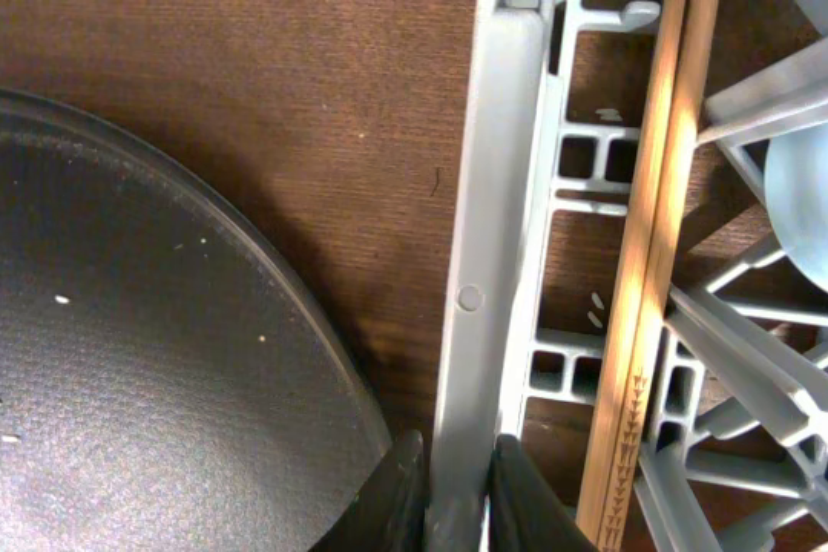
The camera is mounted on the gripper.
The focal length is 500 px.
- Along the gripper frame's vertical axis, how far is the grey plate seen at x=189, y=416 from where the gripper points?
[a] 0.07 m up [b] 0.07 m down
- [b] 0.07 m down
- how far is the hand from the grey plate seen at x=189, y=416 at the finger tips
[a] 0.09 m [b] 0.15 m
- [b] 0.15 m
